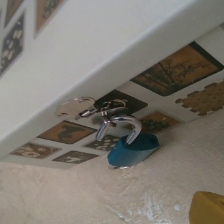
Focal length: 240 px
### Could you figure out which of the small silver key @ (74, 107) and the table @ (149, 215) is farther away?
the table

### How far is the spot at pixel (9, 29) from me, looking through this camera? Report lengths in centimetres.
approximately 17.3 centimetres

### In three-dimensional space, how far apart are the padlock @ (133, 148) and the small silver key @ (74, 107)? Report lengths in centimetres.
approximately 5.0 centimetres

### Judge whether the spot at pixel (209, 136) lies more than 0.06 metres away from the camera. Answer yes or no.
yes

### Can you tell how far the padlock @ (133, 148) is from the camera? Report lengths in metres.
approximately 0.139 metres

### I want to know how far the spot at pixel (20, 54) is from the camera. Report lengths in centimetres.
approximately 14.3 centimetres

